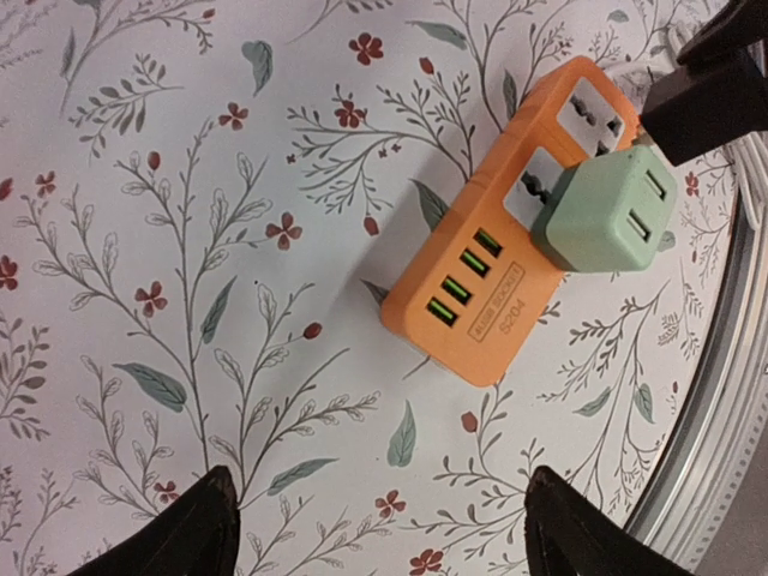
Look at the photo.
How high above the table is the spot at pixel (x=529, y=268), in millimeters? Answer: 31 mm
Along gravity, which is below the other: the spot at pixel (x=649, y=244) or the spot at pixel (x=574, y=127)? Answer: the spot at pixel (x=574, y=127)
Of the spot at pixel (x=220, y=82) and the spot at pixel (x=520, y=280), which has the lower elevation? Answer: the spot at pixel (x=220, y=82)
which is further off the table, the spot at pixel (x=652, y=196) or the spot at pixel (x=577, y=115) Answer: the spot at pixel (x=652, y=196)
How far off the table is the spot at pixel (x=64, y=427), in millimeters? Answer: 0 mm
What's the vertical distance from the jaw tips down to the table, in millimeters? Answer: 77 mm
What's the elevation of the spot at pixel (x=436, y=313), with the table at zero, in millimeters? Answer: 31 mm
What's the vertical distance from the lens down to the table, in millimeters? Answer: 167 mm
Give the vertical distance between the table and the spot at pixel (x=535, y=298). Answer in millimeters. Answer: 31 mm
